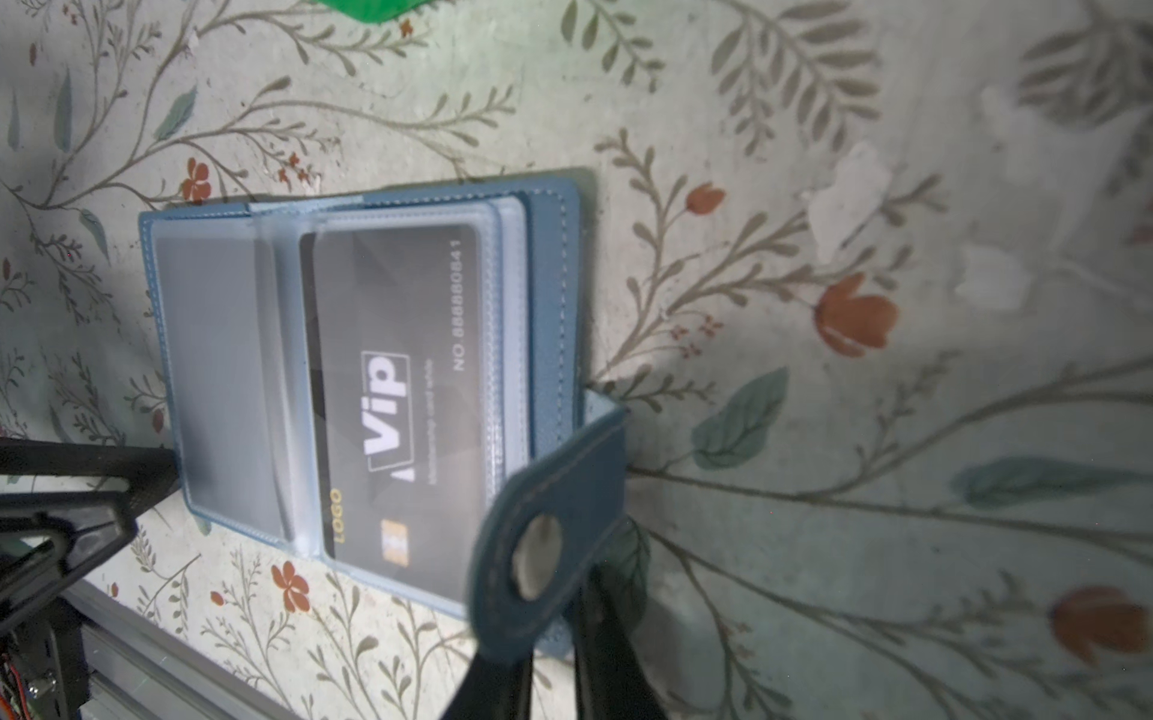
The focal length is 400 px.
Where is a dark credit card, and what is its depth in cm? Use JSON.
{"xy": [390, 283], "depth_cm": 9.5}
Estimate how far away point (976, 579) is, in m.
0.068
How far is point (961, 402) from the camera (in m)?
0.066
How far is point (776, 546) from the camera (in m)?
0.080
